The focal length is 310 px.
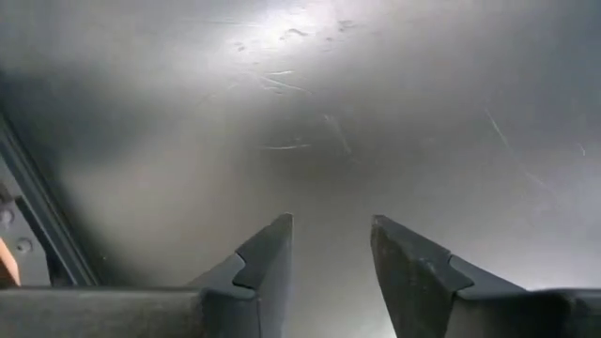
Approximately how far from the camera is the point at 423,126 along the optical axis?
0.20 meters

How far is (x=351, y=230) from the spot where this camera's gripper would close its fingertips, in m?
0.11

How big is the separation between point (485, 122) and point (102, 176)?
0.25 metres

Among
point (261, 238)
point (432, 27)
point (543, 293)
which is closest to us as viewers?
point (543, 293)

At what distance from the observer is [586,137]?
0.20 meters

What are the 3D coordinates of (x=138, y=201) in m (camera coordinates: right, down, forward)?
(-0.112, 0.020, 0.206)

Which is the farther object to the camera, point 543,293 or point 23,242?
point 23,242

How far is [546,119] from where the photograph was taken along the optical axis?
0.20m

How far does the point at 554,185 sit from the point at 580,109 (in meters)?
0.05

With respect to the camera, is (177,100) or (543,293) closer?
(543,293)

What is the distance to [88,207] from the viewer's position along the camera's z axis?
0.21 m

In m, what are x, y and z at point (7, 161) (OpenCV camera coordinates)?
(-0.178, -0.006, 0.181)

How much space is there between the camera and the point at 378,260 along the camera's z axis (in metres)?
0.09

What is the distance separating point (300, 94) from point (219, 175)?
0.07 metres

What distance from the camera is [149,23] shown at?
180 mm

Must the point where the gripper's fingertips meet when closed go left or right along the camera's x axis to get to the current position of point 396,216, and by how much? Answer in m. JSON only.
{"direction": "right", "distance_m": 0.054}

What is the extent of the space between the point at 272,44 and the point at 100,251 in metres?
0.19

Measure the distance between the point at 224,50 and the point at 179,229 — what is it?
12.3cm

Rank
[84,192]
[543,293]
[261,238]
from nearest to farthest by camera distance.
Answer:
[543,293] → [261,238] → [84,192]

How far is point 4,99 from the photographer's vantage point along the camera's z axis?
0.19m

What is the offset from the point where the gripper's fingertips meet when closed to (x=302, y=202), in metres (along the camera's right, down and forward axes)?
(-0.010, 0.001, 0.097)

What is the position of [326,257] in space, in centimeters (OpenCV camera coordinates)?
(1.6, 6.1, 21.6)

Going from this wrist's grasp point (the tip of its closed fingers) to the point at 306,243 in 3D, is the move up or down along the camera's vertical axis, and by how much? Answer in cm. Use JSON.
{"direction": "down", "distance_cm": 3.1}

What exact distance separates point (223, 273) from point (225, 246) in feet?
0.52

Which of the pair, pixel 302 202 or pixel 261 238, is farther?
pixel 302 202

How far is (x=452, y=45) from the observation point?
0.18 meters

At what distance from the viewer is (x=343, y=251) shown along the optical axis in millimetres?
215
